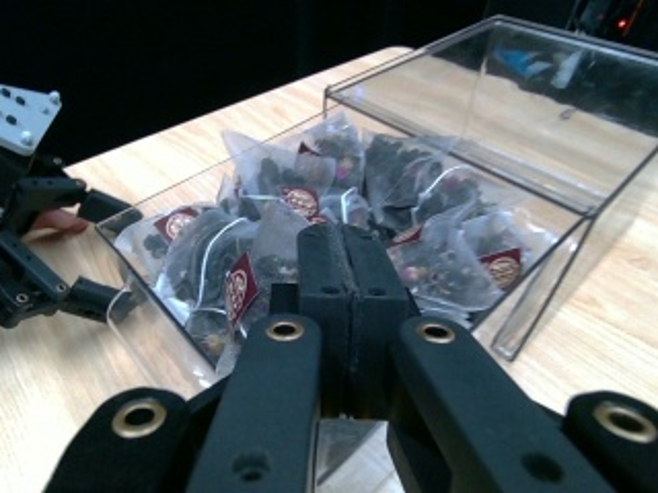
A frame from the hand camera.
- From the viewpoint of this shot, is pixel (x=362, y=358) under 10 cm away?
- Yes.
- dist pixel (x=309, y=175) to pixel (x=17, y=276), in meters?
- Somewhere around 0.164 m.
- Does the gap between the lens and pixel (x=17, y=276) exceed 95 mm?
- Yes.
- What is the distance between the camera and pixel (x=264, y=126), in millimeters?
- It's 446 mm away.
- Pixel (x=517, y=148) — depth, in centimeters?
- 40.0 cm or so.
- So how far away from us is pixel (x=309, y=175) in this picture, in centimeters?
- I'd estimate 21.8 cm.
